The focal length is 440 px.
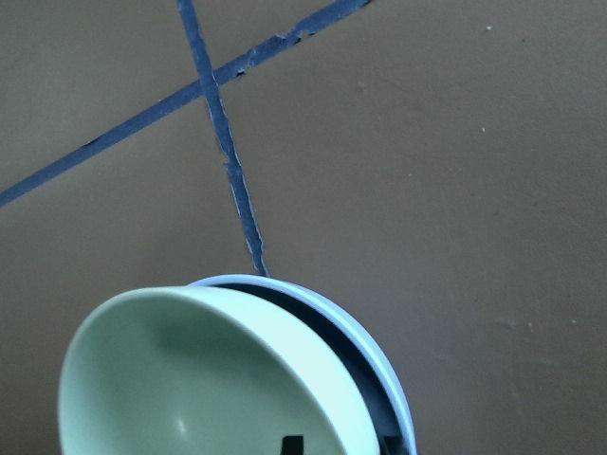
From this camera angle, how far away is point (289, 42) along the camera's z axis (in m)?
0.230

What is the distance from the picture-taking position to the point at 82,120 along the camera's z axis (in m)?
0.290

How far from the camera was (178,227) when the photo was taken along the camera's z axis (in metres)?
0.259

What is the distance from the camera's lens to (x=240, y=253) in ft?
0.795

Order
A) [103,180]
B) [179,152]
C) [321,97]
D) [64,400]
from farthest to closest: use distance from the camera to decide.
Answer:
[103,180] > [179,152] > [321,97] > [64,400]

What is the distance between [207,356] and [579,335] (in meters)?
0.159

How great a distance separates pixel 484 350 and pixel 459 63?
128 millimetres

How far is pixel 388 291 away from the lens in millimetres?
211

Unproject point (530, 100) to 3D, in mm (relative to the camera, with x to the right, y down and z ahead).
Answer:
(96, -53, 186)

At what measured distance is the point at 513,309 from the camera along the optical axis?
189 millimetres

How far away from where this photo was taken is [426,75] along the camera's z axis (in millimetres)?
203

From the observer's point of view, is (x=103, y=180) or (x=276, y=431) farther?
(x=103, y=180)

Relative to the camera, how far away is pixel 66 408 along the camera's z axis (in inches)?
7.31

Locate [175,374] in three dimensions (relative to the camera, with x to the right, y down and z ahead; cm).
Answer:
(-6.0, 6.9, 20.3)

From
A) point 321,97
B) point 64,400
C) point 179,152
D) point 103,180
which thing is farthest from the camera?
point 103,180

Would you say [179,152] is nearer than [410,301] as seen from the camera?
No

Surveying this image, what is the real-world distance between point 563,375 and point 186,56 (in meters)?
0.250

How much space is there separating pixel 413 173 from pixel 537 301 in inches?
3.02

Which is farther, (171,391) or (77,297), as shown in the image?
(77,297)

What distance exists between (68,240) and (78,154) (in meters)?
0.058

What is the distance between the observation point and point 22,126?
1.028 feet

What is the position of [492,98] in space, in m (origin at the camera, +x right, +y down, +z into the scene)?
(0.082, -0.056, 0.192)

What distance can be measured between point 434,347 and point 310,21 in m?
0.172
